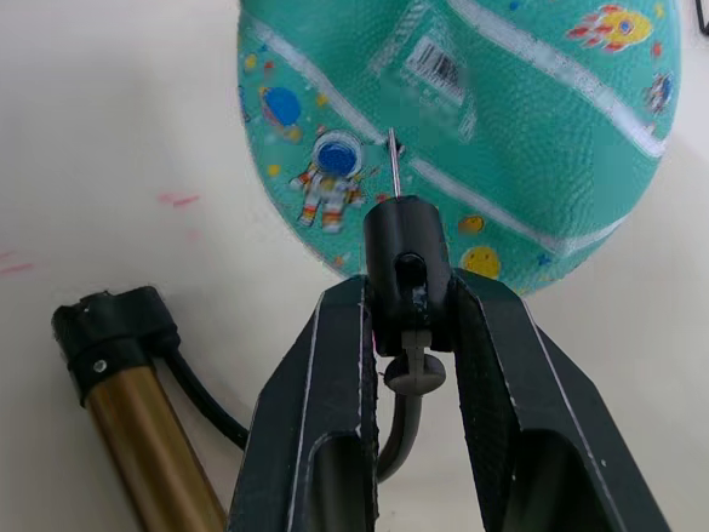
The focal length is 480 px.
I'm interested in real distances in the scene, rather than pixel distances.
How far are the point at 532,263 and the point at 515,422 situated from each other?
91 mm

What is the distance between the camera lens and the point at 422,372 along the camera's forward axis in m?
0.098

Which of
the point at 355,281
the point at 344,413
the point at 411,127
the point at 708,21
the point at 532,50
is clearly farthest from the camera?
the point at 708,21

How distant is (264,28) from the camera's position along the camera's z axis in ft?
0.598

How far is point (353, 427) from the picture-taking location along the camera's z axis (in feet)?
0.200

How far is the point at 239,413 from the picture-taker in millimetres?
211

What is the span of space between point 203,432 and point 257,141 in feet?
0.415

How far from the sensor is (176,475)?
183 millimetres

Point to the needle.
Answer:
[394,166]

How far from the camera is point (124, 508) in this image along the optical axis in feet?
0.643

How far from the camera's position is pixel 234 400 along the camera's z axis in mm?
214

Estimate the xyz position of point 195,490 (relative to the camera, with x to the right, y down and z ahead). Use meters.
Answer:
(-0.061, 0.086, 0.182)

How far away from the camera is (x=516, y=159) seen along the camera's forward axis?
0.143 m

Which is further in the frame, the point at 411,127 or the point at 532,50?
the point at 411,127

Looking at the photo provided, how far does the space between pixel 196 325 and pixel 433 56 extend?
16.1 cm

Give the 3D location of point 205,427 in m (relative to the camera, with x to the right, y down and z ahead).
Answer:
(-0.065, 0.071, 0.209)

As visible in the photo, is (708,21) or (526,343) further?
(708,21)

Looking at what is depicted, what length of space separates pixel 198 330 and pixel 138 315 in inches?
1.12
